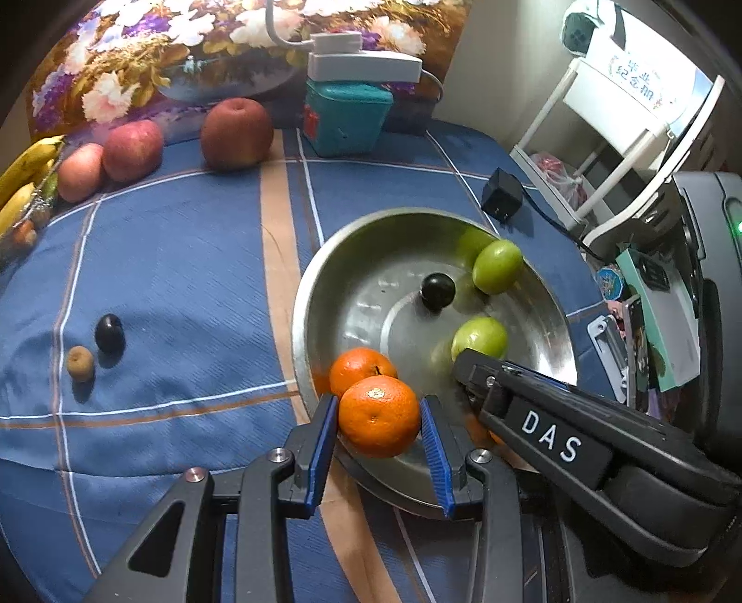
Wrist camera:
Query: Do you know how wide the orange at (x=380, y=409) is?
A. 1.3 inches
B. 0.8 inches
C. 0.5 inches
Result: A
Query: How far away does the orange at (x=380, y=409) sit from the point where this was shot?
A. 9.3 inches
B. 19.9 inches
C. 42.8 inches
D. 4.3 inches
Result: D
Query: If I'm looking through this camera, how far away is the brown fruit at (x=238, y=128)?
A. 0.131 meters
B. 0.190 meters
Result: B
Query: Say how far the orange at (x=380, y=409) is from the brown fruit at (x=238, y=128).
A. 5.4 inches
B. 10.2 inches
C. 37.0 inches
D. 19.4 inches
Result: B
